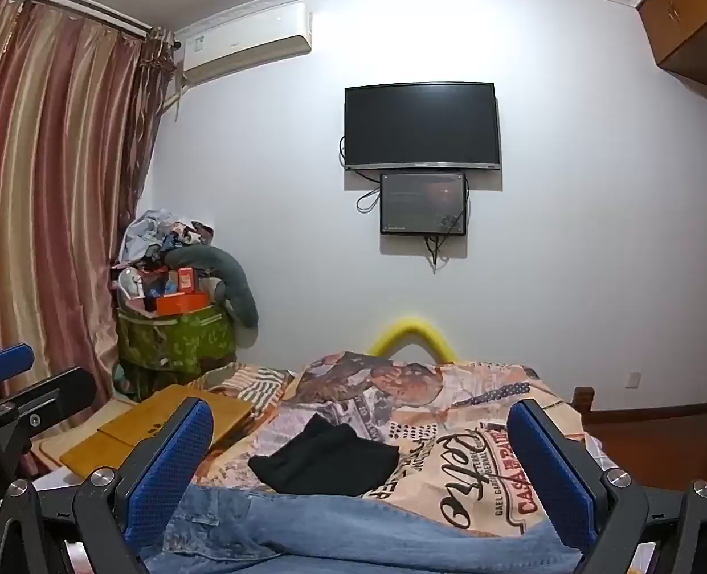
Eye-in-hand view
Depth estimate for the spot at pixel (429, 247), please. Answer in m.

1.65 metres, roughly.

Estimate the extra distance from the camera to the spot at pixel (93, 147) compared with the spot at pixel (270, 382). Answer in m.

About 0.33 metres further away.

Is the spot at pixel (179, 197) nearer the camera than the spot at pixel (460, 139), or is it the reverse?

The spot at pixel (460, 139) is nearer the lens.

